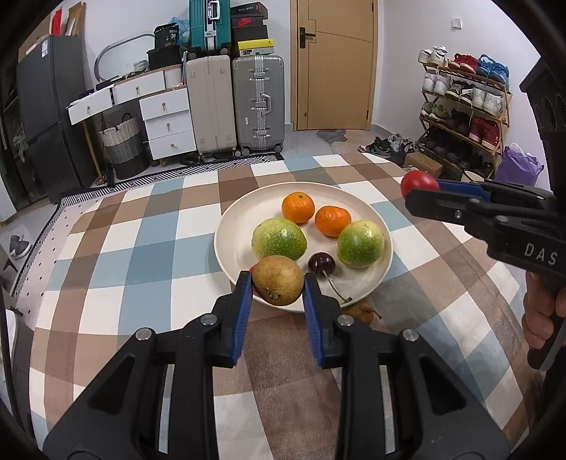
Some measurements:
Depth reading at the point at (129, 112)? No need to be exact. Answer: The camera is 1.4 m from the point at (129, 112).
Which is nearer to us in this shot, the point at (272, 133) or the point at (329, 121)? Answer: Closer: the point at (272, 133)
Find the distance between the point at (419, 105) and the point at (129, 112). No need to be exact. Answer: Just about 2.6 m.
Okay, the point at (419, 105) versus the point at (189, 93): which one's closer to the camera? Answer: The point at (189, 93), it seems.
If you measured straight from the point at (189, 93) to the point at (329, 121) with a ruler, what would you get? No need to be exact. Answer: Looks like 1.4 m.
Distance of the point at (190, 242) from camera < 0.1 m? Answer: No.
